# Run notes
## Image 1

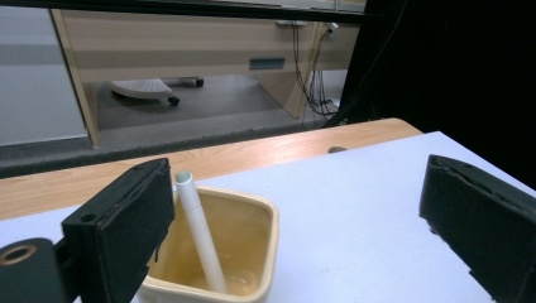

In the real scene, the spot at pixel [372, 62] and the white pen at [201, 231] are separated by 1398mm, point to point.
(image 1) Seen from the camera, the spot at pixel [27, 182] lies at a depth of 350mm.
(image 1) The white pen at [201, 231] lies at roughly 189mm from the camera.
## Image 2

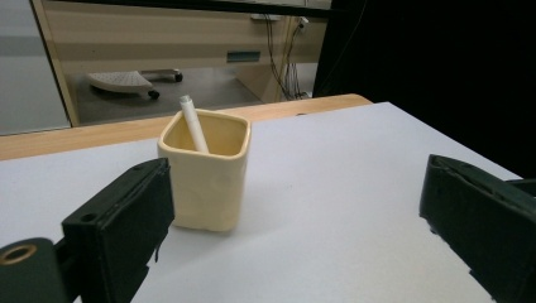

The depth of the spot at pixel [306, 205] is 367mm.
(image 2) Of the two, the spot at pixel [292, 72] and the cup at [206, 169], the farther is the spot at pixel [292, 72].
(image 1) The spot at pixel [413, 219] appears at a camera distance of 369mm.
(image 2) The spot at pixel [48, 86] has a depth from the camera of 1153mm.
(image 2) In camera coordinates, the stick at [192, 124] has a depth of 279mm.
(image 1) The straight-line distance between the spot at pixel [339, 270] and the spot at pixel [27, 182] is 400mm.
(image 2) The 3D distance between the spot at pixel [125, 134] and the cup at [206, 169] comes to 283mm.
